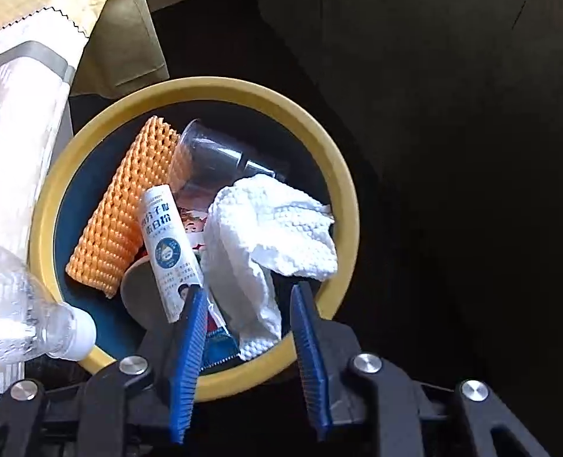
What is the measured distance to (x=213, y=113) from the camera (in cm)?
26.1

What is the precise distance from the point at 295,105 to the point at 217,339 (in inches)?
6.62

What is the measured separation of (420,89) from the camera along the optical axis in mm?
494

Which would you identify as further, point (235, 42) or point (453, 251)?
point (235, 42)

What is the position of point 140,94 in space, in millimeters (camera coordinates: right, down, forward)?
(-107, -102, 249)

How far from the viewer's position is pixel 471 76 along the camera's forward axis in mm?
370

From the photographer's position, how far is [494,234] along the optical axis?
472mm

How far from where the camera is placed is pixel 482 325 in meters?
0.61

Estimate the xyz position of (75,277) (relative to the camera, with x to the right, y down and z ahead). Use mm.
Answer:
(-147, 37, 228)

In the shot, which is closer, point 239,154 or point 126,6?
point 239,154

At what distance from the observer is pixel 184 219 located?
0.812 feet

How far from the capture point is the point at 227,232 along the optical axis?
217 millimetres

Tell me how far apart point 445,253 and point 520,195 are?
0.963 feet

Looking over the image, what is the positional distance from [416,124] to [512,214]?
22.6cm

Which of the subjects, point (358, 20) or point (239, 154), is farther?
point (358, 20)

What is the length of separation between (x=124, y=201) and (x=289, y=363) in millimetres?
159

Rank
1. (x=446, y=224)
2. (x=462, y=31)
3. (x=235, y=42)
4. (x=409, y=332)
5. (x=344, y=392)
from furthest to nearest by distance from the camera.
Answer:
(x=235, y=42) → (x=409, y=332) → (x=446, y=224) → (x=462, y=31) → (x=344, y=392)

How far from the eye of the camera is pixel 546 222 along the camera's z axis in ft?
1.15

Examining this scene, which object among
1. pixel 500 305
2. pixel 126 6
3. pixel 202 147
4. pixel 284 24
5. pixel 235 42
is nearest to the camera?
pixel 202 147

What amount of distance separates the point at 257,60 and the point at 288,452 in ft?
3.55

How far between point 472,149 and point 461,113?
52 millimetres

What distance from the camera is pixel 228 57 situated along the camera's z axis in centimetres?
106.3

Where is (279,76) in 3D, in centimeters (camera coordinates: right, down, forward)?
(0.1, -45.3, 101.6)
